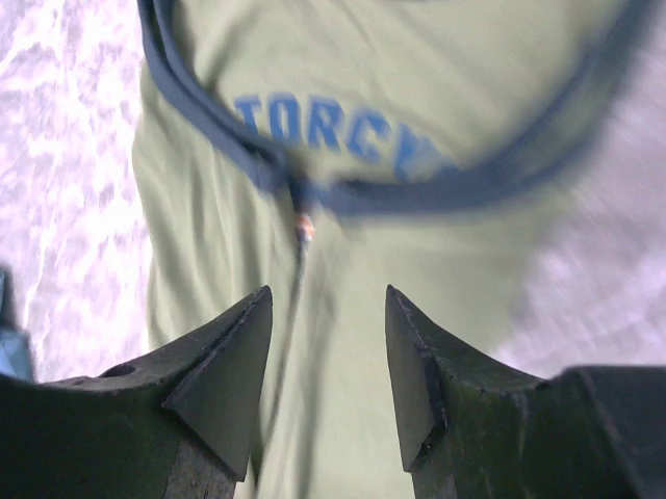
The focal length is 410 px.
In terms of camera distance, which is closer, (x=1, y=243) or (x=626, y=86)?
(x=626, y=86)

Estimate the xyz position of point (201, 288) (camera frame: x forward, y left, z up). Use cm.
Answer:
(29.5, 10.1, -3.0)

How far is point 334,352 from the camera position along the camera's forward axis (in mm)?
265

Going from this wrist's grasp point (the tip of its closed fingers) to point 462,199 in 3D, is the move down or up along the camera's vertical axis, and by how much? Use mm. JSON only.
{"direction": "up", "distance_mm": 43}

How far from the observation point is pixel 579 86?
188 mm

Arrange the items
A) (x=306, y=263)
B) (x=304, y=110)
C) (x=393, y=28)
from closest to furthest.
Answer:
(x=393, y=28)
(x=304, y=110)
(x=306, y=263)

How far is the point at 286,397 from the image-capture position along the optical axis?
28.8 centimetres

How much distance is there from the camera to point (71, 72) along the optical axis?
0.967ft

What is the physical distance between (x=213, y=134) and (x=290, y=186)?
0.06 meters

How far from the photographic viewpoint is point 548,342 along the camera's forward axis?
0.710 ft

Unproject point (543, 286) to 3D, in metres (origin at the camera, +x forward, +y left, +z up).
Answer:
(0.211, -0.105, -0.020)

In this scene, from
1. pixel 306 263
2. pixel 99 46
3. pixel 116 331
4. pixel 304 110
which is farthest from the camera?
pixel 116 331

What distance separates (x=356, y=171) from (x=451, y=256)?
0.235ft

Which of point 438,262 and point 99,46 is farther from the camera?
point 99,46

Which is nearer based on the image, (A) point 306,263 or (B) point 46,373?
(A) point 306,263

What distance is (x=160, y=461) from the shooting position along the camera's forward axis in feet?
0.21

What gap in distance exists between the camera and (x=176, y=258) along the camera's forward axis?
0.975ft

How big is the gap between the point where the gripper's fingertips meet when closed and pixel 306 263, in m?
0.11

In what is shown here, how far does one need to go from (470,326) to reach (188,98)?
0.22 m

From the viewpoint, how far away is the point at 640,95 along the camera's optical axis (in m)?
0.18

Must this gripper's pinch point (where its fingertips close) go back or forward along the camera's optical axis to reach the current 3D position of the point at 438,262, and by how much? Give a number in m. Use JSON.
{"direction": "forward", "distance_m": 0.079}

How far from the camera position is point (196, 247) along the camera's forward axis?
0.29 meters

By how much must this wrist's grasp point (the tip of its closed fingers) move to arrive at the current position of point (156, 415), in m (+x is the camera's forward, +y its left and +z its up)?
(-0.090, 0.022, -0.006)

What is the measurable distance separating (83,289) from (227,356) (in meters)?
0.31

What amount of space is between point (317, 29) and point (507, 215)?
144mm

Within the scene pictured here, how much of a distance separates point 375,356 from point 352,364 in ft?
0.06

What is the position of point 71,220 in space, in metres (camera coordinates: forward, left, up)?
(0.328, 0.219, 0.022)
